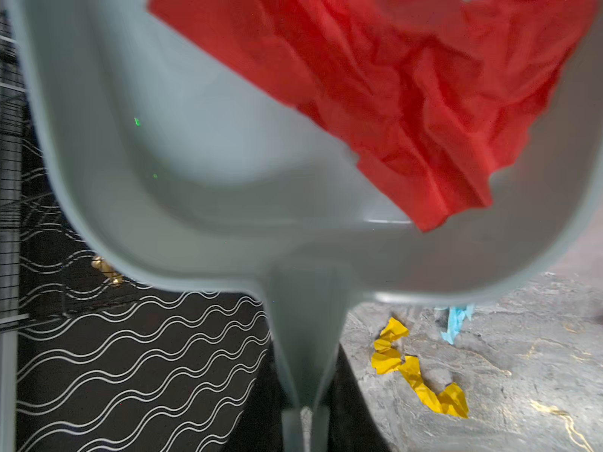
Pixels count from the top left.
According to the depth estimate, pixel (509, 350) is 302 mm from the camera.
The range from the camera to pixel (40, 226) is 371 mm.
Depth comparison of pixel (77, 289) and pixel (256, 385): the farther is pixel (77, 289).
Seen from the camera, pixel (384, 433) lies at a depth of 404 mm.
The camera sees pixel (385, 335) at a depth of 394 mm.
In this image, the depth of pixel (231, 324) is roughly 560 mm.
